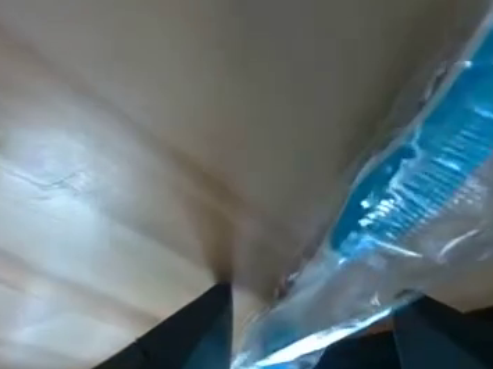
Q: State the lateral offset of the wrapped toothbrush at pixel <452, 153> with respect to the gripper tips. [meters]
A: Right 0.014 m.
Q: I want to point straight at the wrapped toothbrush at pixel <452, 153>. In my camera view, up or down?
A: Up.
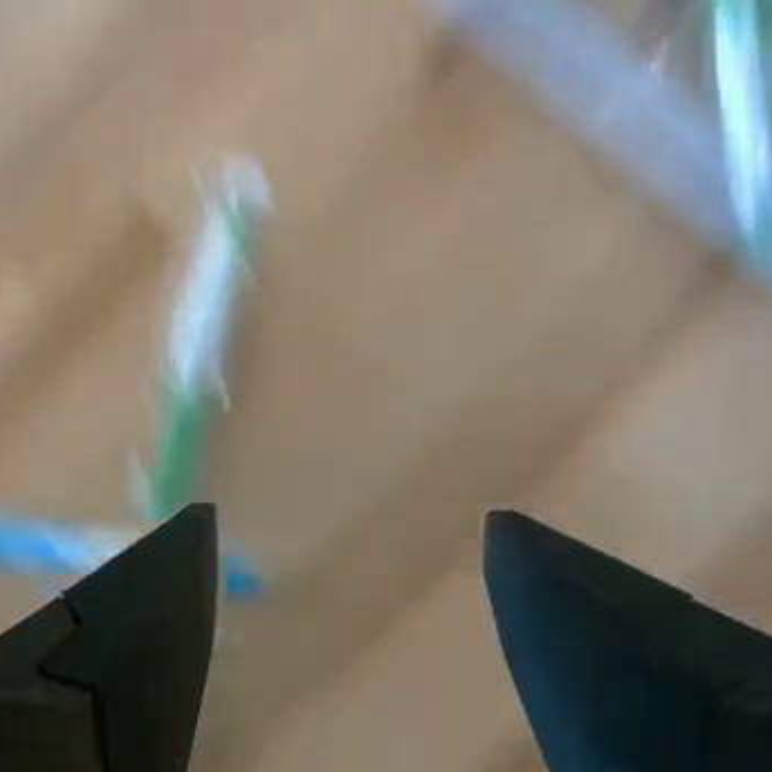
Q: State the lateral offset of the green brush at pixel <196, 337> with respect to the gripper tips. [meters]
A: Left 0.042 m.
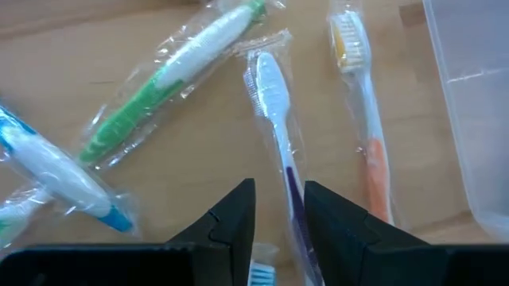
Q: State the lateral offset of the orange brush at pixel <366, 111> with respect to the gripper tips. [meters]
A: Right 0.052 m.
